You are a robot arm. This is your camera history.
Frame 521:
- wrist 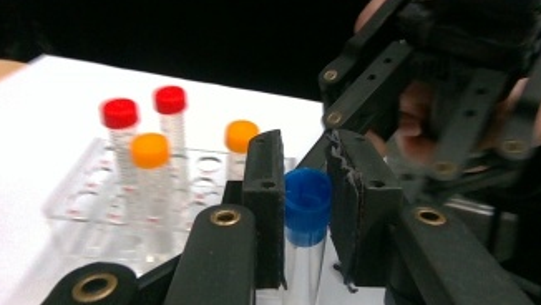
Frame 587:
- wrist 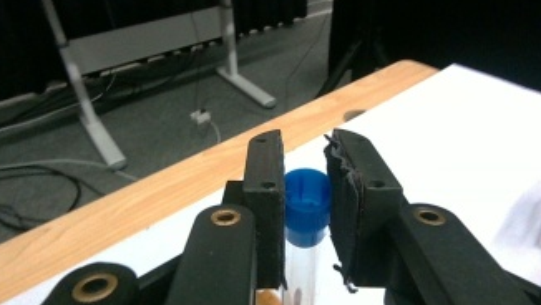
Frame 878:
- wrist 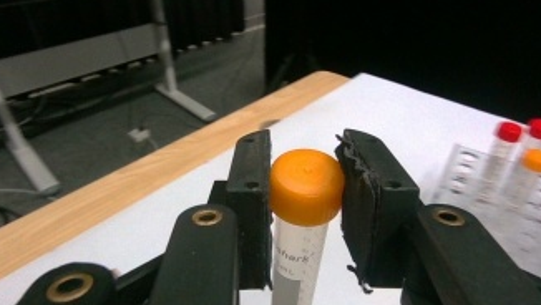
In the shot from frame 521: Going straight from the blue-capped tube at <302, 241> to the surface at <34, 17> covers 1.509m.
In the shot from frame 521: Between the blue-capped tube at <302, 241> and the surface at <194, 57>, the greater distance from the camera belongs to the surface at <194, 57>.
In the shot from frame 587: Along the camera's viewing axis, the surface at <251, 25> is 2.429m out.
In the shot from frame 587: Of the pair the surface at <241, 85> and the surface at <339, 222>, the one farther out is the surface at <241, 85>.
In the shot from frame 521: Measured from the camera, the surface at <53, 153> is 0.366m away.
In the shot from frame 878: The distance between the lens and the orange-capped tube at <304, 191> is 0.088m.
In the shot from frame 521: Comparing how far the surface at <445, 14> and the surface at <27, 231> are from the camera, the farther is the surface at <27, 231>.
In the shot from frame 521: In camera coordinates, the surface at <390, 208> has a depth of 0.075m.
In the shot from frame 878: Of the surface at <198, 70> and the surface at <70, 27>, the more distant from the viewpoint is the surface at <198, 70>.
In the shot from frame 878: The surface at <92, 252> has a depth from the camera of 0.364m.
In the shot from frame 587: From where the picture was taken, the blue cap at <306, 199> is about 0.092m away.
